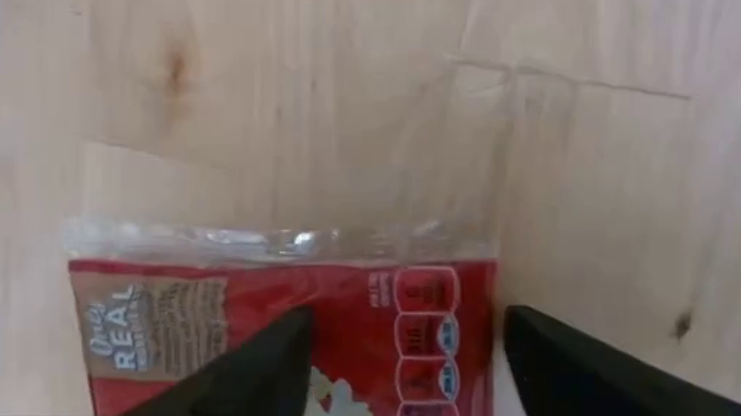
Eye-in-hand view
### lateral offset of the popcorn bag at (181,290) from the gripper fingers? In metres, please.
My estimate is 0.050 m to the left.

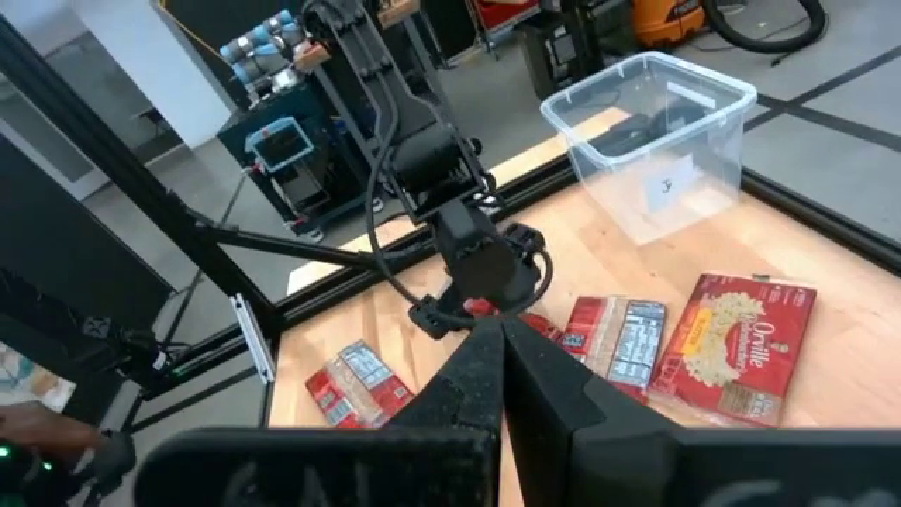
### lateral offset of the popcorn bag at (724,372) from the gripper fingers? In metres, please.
My estimate is 0.238 m to the right.

